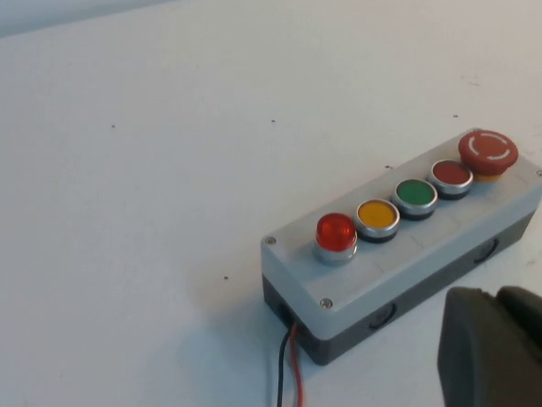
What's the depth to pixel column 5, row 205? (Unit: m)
0.479 metres
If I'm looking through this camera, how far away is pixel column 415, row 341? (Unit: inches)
14.8 inches
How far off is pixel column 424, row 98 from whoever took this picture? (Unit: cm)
56.1 centimetres
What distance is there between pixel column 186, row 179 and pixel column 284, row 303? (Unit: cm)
17.8 centimetres
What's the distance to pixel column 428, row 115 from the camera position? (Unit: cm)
54.3 centimetres
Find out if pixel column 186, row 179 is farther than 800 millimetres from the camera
nope
